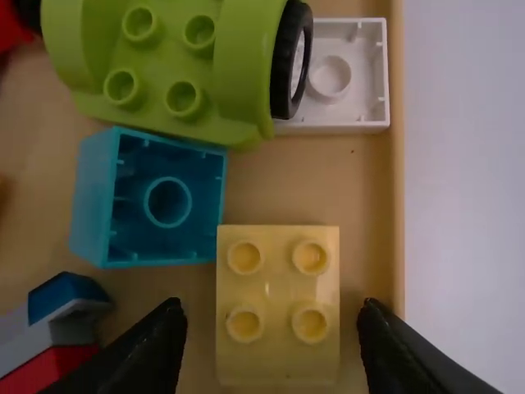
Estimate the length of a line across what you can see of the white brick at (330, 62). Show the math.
True size ≈ 3.3 cm
Edge pixels: (329, 18), (333, 133)
Apparent size = sqrt((333 - 329)^2 + (133 - 18)^2) = 115 px
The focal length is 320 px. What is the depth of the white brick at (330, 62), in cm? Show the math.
Distance from the camera = focal length * true size / apparent size = 320 * 3.3 / 115 = 9.2 cm
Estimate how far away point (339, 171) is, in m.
0.100
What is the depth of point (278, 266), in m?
0.083
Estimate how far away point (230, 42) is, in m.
0.064
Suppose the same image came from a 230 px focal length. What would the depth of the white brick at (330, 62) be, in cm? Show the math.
Distance from the camera = focal length * true size / apparent size = 230 * 3.3 / 115 = 6.6 cm
